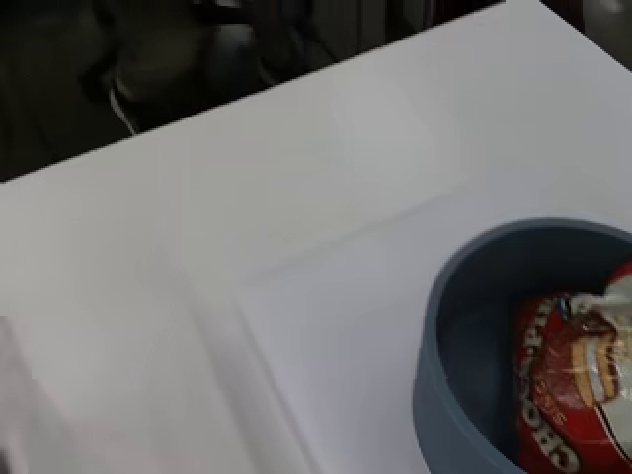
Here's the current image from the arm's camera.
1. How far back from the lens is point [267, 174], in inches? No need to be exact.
~19 inches
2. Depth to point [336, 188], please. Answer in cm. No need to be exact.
~46 centimeters
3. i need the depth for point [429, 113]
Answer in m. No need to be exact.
~0.50 meters
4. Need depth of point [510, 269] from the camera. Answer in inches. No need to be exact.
~13 inches
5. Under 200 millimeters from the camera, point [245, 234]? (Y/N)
N
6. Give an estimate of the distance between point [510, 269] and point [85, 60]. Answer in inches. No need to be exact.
~68 inches
